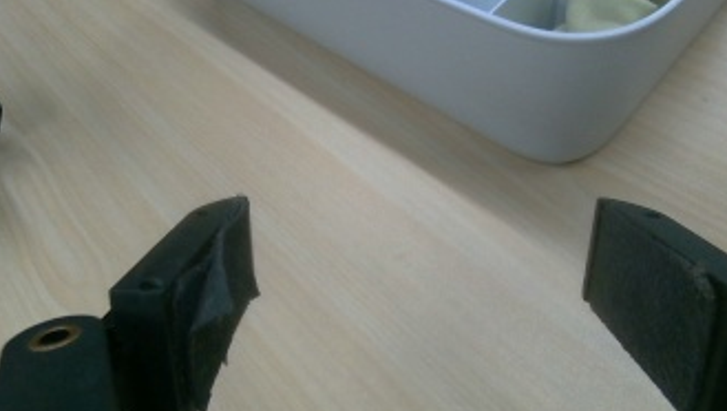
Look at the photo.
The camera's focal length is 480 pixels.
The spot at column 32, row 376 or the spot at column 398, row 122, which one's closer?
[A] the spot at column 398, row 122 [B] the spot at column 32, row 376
[B] the spot at column 32, row 376
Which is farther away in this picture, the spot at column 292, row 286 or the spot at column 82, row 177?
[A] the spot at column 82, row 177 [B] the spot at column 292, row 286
[A] the spot at column 82, row 177
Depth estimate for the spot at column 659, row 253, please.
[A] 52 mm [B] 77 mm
[B] 77 mm
